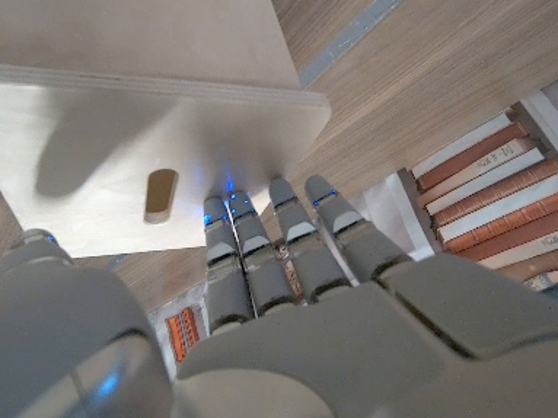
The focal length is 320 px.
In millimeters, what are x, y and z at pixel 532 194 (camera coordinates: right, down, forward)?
(275, -13, 403)

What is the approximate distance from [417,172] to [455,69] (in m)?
0.130

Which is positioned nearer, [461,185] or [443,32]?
[443,32]

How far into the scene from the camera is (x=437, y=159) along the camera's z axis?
1.531ft

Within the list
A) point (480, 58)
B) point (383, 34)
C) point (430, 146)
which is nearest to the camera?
point (383, 34)

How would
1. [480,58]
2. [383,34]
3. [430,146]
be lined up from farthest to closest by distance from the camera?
1. [430,146]
2. [480,58]
3. [383,34]

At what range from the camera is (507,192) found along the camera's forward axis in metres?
0.417

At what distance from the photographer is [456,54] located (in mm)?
373

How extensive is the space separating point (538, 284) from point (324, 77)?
310 millimetres

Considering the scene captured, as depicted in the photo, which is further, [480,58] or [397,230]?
[397,230]

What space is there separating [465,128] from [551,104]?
78 millimetres

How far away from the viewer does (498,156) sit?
42.6 centimetres

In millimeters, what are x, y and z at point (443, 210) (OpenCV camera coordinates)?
(208, 3, 455)

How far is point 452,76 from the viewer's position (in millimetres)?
401

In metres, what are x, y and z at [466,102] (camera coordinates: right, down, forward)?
(0.231, -0.122, 0.452)

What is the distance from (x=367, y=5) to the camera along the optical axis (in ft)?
0.919

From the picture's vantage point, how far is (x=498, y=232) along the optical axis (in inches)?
16.42

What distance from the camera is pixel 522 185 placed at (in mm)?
409

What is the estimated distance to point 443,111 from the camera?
0.457 metres

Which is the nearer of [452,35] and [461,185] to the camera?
[452,35]

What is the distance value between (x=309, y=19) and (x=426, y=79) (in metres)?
0.182

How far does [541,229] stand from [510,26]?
0.644ft

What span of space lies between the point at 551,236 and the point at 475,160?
0.353 feet
